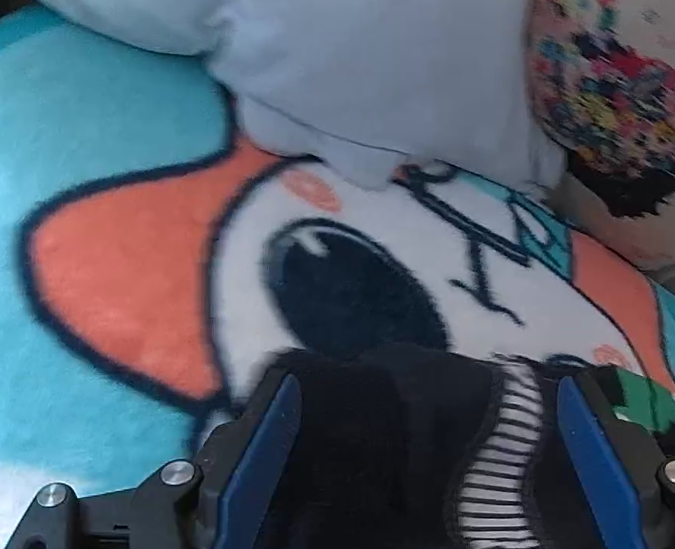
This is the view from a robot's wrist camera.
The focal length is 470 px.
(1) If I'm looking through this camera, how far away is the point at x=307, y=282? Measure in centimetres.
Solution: approx. 22.9 centimetres
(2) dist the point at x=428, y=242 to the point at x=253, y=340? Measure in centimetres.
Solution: approx. 13.4 centimetres
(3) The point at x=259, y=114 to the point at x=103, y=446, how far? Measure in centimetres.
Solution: approx. 19.3 centimetres
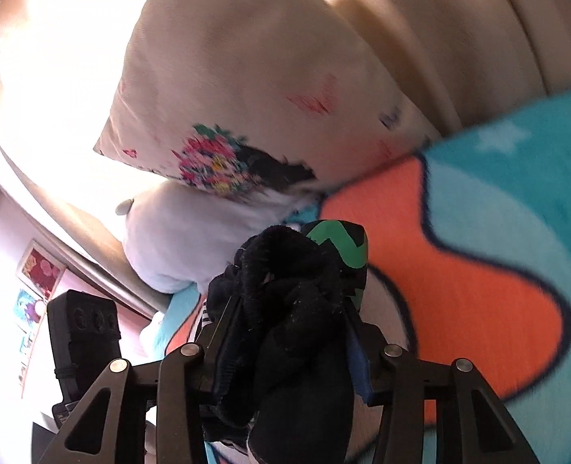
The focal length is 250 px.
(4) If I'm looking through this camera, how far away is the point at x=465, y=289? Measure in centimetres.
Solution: approx. 13.3 centimetres
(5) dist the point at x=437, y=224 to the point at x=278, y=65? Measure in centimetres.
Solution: approx. 17.5 centimetres
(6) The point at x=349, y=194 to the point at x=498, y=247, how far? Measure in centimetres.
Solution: approx. 18.0 centimetres
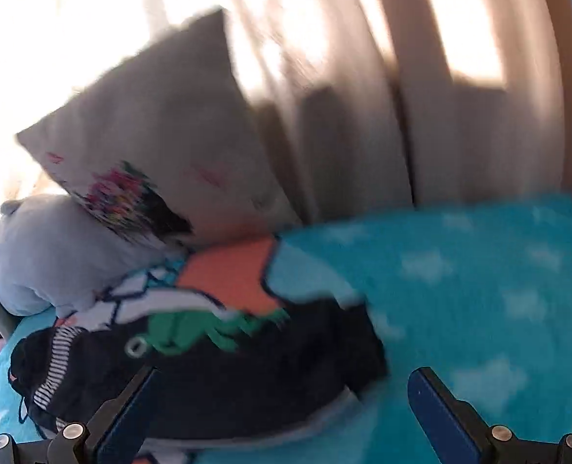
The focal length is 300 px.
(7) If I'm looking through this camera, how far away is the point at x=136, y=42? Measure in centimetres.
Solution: approx. 29.8 centimetres
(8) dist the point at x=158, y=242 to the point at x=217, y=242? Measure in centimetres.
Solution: approx. 9.5 centimetres
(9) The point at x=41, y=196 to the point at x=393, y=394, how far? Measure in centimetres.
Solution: approx. 58.7 centimetres
